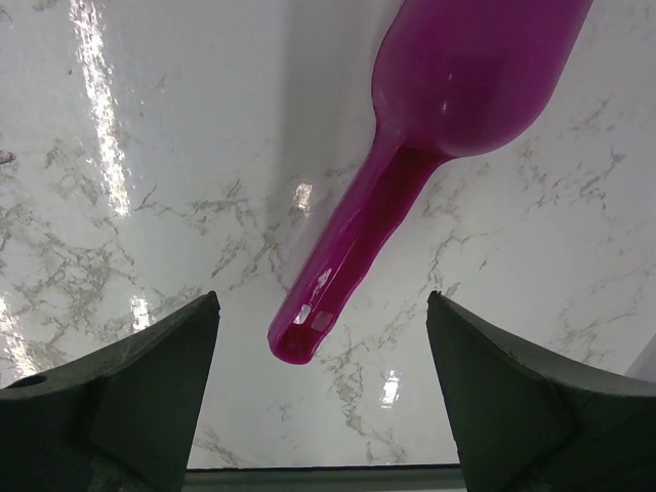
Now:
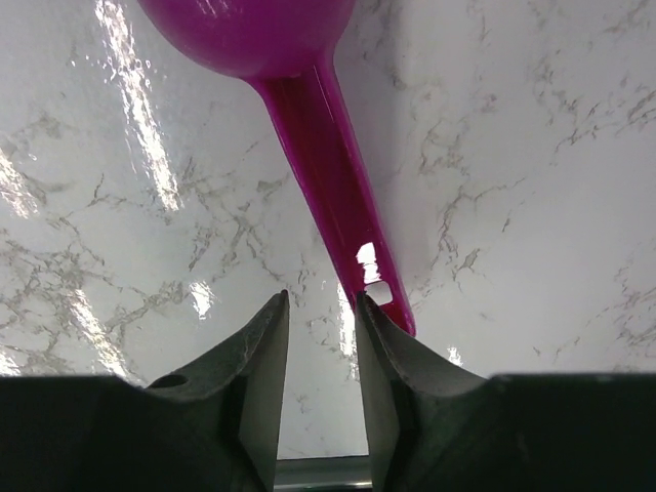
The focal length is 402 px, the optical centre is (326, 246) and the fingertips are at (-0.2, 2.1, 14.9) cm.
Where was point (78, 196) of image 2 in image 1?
[127, 200]
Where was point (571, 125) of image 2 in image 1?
[540, 192]
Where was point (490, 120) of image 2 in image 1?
[482, 181]
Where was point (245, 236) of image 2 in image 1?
[269, 252]
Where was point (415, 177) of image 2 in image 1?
[419, 219]
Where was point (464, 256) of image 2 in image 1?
[447, 287]
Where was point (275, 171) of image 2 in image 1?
[307, 201]
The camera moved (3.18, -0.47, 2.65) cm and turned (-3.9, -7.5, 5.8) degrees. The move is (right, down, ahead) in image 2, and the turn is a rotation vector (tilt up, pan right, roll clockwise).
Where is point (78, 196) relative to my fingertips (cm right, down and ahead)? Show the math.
Same point in image 1: (127, 200)
Lens distortion: small
Without the rotation = (127, 200) rotated by (3.9, 7.5, -5.8) degrees = (183, 192)
Disparity in x = 183 - 78 = 105 px
Pixels from centre = 183 - 326 = -143 px
Depth = (focal length × move right - pixels from centre × move ahead) / disparity = (402 × 3.18 - (-143) × 2.65) / 105 = (1278.36 - (-378.95)) / 105 = 1657.31 / 105 = 15.8 cm
Right of the camera ≈ -9.9 cm
Down from the camera ≈ -2.0 cm
From the fingertips = (right, down, depth) - fingertips = (-9.9, -2.0, 15.8) - (-0.2, 2.1, 14.9) = (-9.7, -4.1, 0.9) cm
Between the fingers? no
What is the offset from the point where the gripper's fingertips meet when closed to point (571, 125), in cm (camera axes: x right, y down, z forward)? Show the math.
Same point in image 1: (540, 192)
Lens distortion: small
Without the rotation = (540, 192) rotated by (3.9, 7.5, -5.8) degrees = (608, 132)
Disparity in x = 608 - 571 = 37 px
Pixels from centre = 608 - 326 = 282 px
Depth = (focal length × move right - pixels from centre × move ahead) / disparity = (402 × 3.18 - 282 × 2.65) / 37 = (1278.36 - 747.3) / 37 = 531.06 / 37 = 14.4 cm
Right of the camera = (x - centre x) × depth / focal length = (571 - 326) × 14.4 / 402 = 8.8 cm
Down from the camera = (y - centre y) × depth / focal length = (125 - 246) × 14.4 / 402 = -4.3 cm
From the fingertips = (right, down, depth) - fingertips = (8.8, -4.3, 14.4) - (-0.2, 2.1, 14.9) = (9.0, -6.4, -0.5) cm
Between the fingers? no
